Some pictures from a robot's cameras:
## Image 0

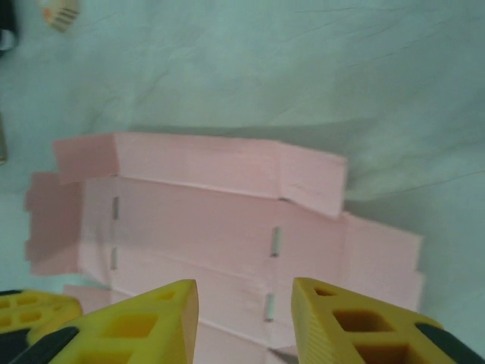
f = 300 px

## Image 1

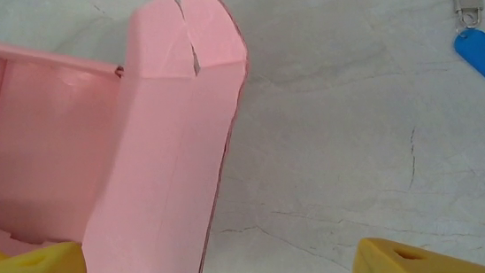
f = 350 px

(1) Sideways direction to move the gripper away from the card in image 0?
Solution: right
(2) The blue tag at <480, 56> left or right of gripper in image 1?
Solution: right
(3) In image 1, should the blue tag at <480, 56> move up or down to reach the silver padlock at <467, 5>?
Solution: up
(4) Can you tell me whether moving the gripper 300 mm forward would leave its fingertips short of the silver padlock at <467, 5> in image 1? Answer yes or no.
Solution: no
